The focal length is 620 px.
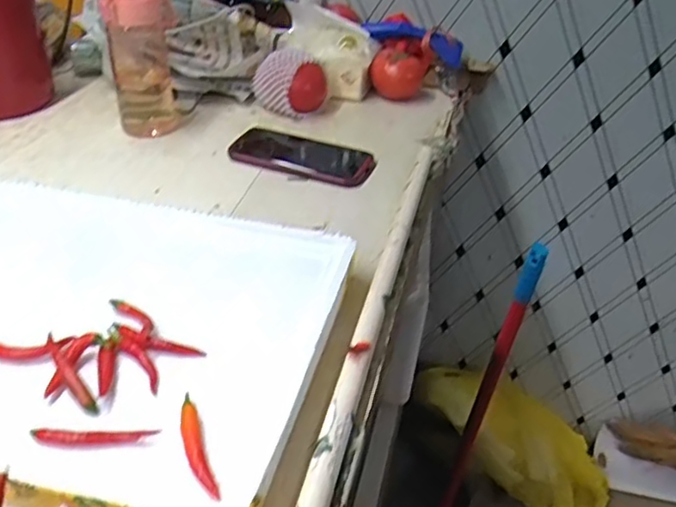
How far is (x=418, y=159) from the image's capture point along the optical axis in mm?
726

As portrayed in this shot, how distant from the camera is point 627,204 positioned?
110.6 centimetres

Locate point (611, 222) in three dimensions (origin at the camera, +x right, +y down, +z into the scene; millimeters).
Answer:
(496, -57, 1122)

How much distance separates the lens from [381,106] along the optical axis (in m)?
0.893

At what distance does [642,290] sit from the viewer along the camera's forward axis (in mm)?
1188

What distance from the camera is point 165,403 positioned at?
1.360ft

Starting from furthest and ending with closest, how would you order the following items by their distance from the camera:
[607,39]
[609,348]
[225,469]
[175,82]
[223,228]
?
[609,348], [607,39], [175,82], [223,228], [225,469]

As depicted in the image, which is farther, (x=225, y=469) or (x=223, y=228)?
(x=223, y=228)

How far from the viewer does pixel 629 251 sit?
1.146 m

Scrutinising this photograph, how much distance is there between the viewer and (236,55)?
89.4 centimetres

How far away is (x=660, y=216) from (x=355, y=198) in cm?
70.8

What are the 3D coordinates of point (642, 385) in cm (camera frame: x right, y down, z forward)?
(64.3, 27.8, 130.6)

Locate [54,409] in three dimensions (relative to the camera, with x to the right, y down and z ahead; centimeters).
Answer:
(-18.9, 10.4, 41.3)

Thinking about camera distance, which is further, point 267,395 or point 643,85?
point 643,85

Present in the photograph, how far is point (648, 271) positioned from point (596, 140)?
29.2cm

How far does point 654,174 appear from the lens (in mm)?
1076

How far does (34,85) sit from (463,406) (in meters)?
0.880

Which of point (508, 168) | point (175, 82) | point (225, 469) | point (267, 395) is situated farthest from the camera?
point (508, 168)

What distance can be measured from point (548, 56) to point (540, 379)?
695mm

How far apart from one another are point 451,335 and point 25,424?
1.021 metres

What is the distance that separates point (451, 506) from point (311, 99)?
848mm

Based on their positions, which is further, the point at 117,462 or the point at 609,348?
the point at 609,348

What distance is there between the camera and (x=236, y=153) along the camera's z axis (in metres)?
0.748
